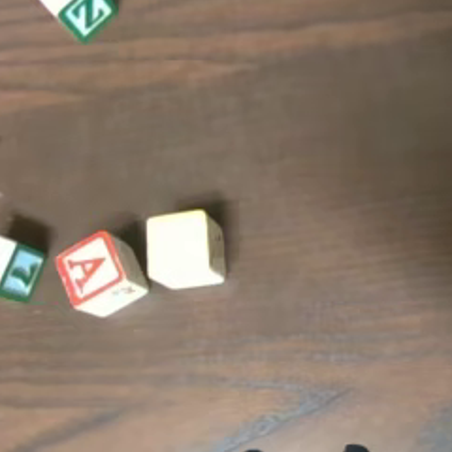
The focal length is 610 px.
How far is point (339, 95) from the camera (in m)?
0.328
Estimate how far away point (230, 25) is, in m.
0.349
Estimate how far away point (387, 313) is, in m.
0.299
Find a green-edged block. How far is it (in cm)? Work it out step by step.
Location: (21, 275)
Edge pixels: (10, 298), (34, 250)
Size in pixels = sqrt((34 - 10)**2 + (298 - 250)**2) = 54 px
Actual size ~ 2.7 cm
Distance from the camera = focal length * actual size / size in pixels = 610 * 2.7 / 54 = 30.5 cm
